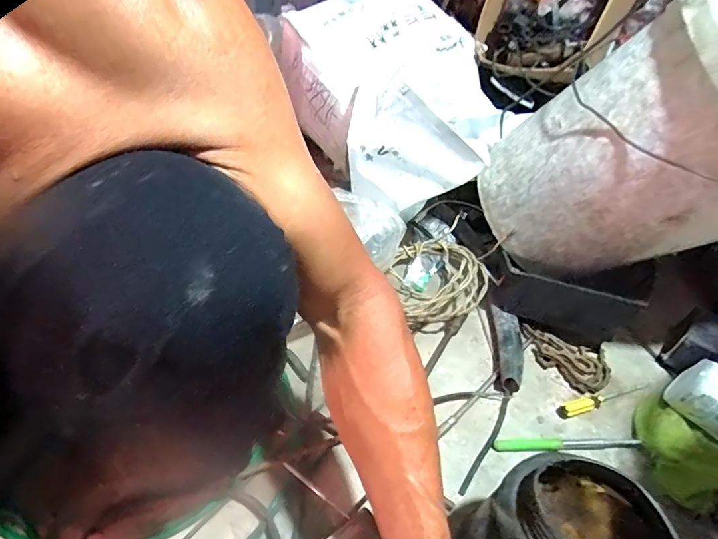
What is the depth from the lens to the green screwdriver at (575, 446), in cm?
56.4
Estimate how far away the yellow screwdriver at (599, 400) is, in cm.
60.9
